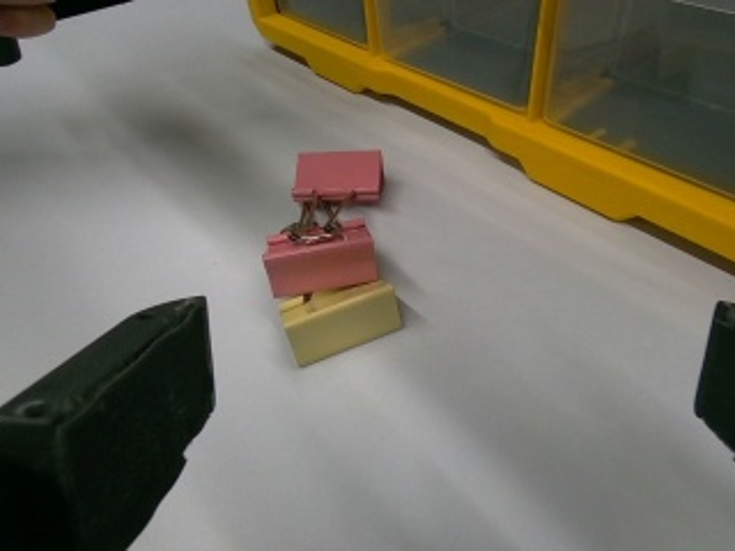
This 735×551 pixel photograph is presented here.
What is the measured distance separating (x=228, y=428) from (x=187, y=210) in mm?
133

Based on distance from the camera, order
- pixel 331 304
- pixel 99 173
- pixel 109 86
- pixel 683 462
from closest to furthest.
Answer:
1. pixel 683 462
2. pixel 331 304
3. pixel 99 173
4. pixel 109 86

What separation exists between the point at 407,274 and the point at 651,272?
99mm

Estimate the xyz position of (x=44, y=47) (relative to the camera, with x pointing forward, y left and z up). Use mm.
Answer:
(458, 282, 201)

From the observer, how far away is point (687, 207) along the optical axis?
18.7cm

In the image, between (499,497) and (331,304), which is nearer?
(499,497)

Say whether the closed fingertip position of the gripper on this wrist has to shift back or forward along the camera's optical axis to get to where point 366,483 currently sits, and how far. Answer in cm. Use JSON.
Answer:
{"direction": "forward", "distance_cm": 4.2}

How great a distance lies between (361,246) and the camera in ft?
0.62

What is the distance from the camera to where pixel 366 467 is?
0.16m

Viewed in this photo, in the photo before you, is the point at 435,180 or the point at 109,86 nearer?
the point at 435,180

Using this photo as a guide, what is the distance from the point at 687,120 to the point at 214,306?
0.667ft

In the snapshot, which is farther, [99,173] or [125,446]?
[99,173]

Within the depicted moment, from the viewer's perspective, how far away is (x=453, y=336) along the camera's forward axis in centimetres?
18.7

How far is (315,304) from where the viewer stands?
0.609 ft

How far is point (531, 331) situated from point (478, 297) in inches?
1.01

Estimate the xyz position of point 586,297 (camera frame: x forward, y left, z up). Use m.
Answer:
(0.190, -0.086, -0.009)

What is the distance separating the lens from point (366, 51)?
1.034 ft

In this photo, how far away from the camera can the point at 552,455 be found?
0.15 metres

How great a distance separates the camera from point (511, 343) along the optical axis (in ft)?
0.59

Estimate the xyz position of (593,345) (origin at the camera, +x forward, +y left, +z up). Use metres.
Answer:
(0.175, -0.082, -0.025)

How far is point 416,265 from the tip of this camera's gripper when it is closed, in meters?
0.10

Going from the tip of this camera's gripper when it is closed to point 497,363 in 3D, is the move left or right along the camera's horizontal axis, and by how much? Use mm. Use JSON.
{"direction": "right", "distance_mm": 30}

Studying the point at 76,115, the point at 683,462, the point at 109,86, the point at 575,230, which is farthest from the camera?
the point at 109,86

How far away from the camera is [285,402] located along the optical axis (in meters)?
0.18

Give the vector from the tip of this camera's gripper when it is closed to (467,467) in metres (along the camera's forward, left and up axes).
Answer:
(0.040, -0.014, -0.053)

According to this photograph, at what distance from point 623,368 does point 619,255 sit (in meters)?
0.06

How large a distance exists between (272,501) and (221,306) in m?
0.09
